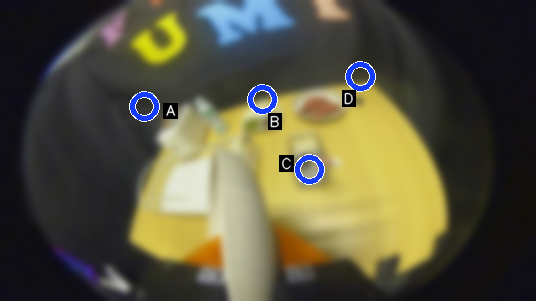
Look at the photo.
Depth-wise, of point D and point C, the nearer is point C.
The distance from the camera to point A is 699 mm.
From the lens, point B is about 769 mm away.
